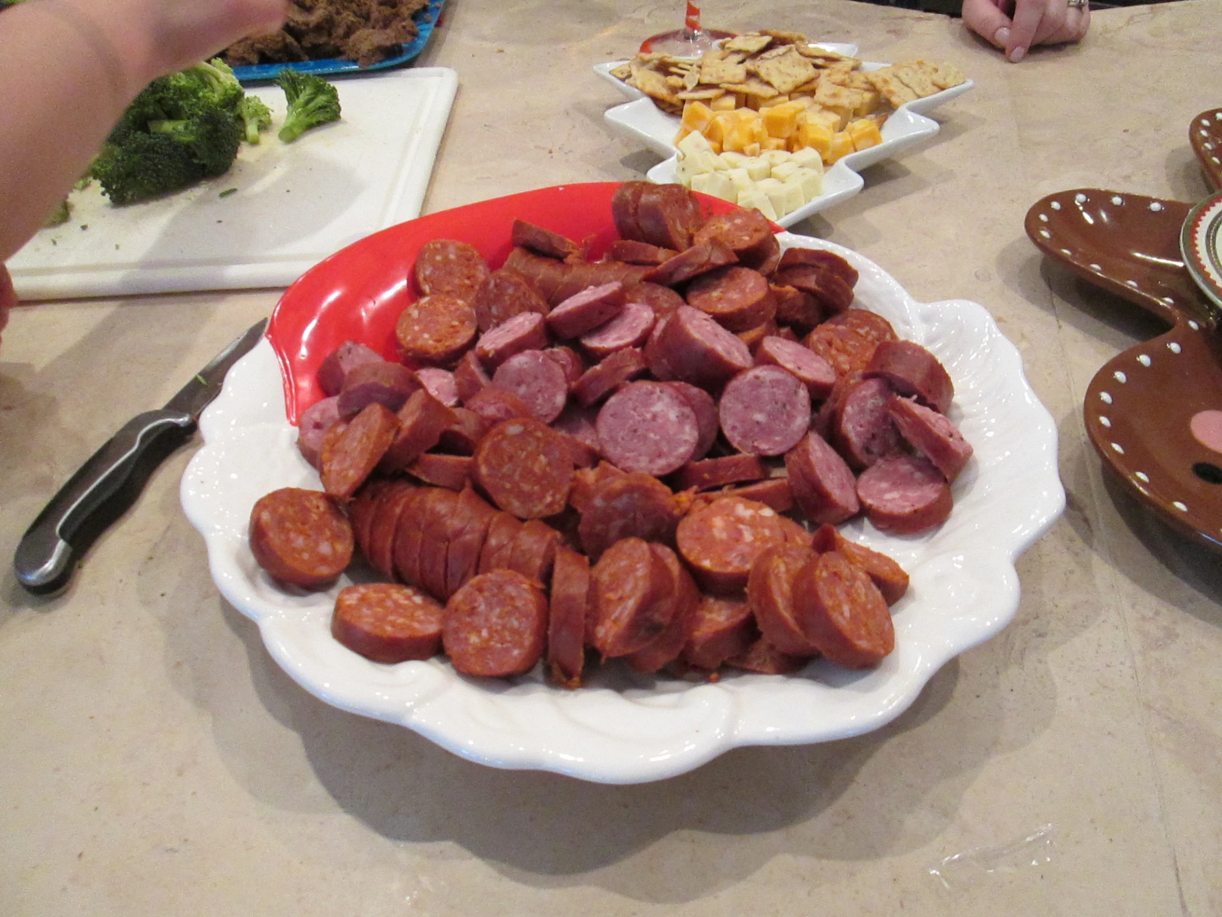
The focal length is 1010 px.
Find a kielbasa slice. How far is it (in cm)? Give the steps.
Pixel: (843, 612)
Edge pixels: (812, 559), (876, 664)
Size in the image = sqrt((876 - 812)^2 + (664 - 559)^2) = 123 px
Actual size: about 4.1 cm
Distance = focal length * actual size / size in the image = 1010 * 4.1 / 123 = 33.7 cm
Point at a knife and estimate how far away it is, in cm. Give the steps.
Pixel: (116, 476)
Edge pixels: (19, 581), (263, 319)
Size in the image = sqrt((263 - 19)^2 + (581 - 319)^2) = 358 px
Actual size: about 16.5 cm
Distance = focal length * actual size / size in the image = 1010 * 16.5 / 358 = 46.6 cm
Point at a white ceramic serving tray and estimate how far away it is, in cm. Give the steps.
Pixel: (621, 697)
Edge pixels: (261, 630), (1061, 507)
Size in the image = sqrt((1061 - 261)^2 + (630 - 507)^2) = 809 px
Actual size: about 28.7 cm
Distance = focal length * actual size / size in the image = 1010 * 28.7 / 809 = 35.8 cm
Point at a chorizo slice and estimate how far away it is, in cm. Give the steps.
Pixel: (568, 616)
Edge pixels: (564, 686), (571, 548)
Size in the image = sqrt((571 - 564)^2 + (686 - 548)^2) = 138 px
Actual size: about 4.8 cm
Distance = focal length * actual size / size in the image = 1010 * 4.8 / 138 = 35.1 cm
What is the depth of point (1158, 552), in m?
0.458
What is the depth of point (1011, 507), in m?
0.385
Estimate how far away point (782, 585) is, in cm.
35.1
